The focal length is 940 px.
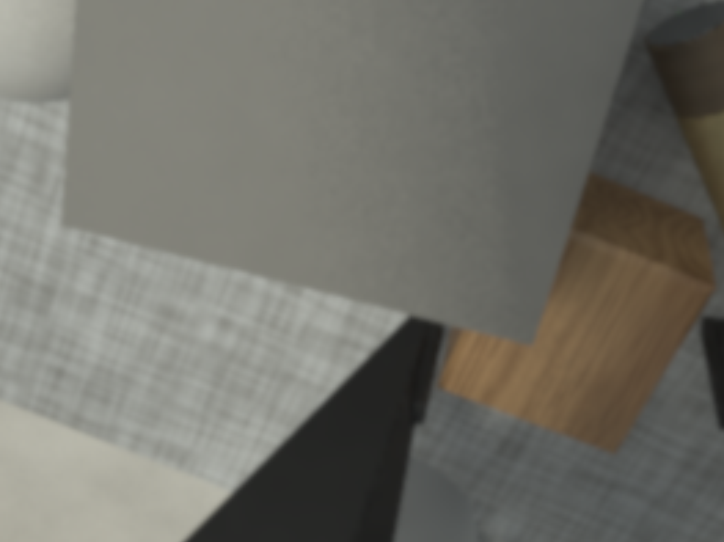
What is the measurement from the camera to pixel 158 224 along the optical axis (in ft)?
0.43

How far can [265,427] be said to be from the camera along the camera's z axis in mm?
238

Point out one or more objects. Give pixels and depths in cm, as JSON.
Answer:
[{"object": "block", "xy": [595, 320], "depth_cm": 16.9}]

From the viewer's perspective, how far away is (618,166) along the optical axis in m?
0.18

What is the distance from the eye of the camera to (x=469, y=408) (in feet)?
0.73

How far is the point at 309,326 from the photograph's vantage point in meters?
0.22

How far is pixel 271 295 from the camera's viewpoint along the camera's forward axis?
21.7cm
